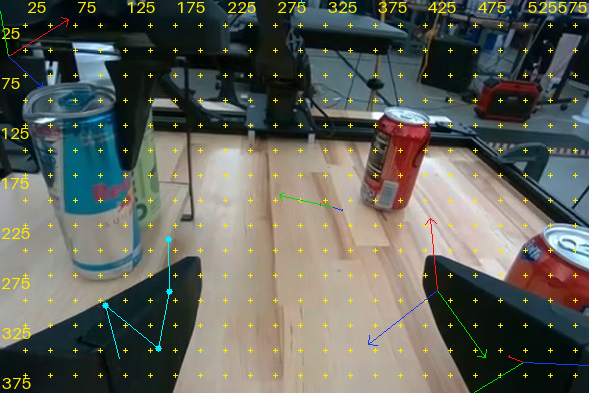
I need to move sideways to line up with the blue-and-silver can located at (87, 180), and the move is 12.9 cm to the left.
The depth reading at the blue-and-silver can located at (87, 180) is 22.3 cm.
